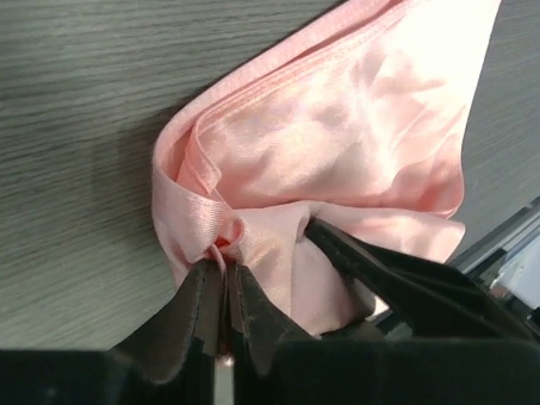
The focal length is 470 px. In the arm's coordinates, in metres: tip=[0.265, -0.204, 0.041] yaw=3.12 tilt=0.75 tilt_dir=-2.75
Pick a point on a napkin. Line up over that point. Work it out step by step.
Napkin: pixel (362, 114)
Going straight down, the gripper lands at: (169, 227)
Error right in the picture ≈ 0.099 m
Error up in the picture ≈ 0.019 m
Picture right, in the arm's axes = (cos(yaw), sin(yaw)) = (cos(3.12), sin(3.12)) = (-1.000, 0.022)
Picture up, in the arm's axes = (-sin(yaw), cos(yaw)) = (-0.022, -1.000)
Move = error right * picture right + error up * picture up = 0.099 * (-1.000, 0.022) + 0.019 * (-0.022, -1.000) = (-0.099, -0.017) m
Goal = tip + move = (0.265, -0.204) + (-0.099, -0.017) = (0.166, -0.221) m
Distance to move = sqrt((-0.099)^2 + (-0.017)^2) = 0.100 m
Lined up already (within 0.02 m)? 0.100 >= 0.02, so no
